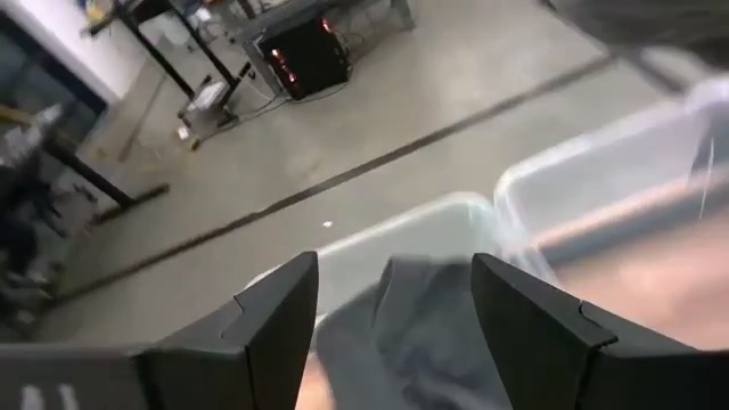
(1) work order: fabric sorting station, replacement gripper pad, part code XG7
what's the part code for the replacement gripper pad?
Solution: the part code for the replacement gripper pad is XG7.
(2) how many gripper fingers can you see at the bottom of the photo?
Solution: two fingers
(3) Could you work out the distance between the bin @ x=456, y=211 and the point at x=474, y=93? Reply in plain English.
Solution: The segment joining the bin @ x=456, y=211 and the point at x=474, y=93 has a length of 1.86 m.
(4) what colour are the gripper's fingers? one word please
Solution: black
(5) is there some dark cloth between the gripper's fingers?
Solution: yes, there is
